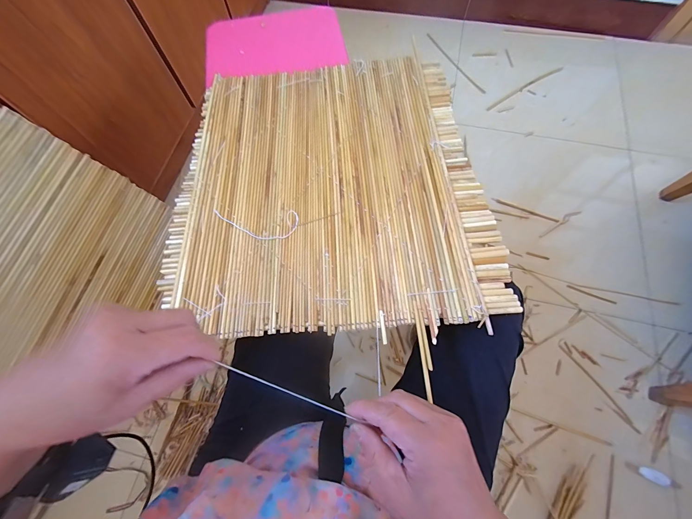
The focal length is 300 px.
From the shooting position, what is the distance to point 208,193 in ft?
1.374

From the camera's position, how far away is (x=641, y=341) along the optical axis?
76.1cm

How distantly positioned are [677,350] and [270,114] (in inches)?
43.27

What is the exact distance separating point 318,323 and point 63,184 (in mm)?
597

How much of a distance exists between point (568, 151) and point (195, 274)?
1149 mm

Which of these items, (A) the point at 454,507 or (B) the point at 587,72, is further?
(B) the point at 587,72

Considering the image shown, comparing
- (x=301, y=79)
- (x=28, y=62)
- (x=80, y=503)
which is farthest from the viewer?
(x=80, y=503)

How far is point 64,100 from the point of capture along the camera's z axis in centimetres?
62.5

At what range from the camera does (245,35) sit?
0.566 metres

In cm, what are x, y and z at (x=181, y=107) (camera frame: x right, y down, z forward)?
(-49.4, -45.5, 88.9)

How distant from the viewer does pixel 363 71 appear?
1.607 feet

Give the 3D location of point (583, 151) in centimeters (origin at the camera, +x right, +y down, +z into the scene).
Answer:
(76.1, -34.5, 95.0)

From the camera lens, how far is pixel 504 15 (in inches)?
45.59

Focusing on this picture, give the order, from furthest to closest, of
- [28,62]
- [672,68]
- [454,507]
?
[672,68] > [28,62] > [454,507]

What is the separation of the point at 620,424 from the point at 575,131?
893mm

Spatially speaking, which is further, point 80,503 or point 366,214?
point 80,503

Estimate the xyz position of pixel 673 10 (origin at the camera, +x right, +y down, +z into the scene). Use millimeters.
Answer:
(1162, -885, 1054)

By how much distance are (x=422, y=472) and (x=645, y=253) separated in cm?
104.2

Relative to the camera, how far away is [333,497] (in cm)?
27.9

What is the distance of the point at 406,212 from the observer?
0.377 metres

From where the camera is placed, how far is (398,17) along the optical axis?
1187mm

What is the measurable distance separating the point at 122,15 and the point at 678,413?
64.42 inches

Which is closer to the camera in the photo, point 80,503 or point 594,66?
point 80,503
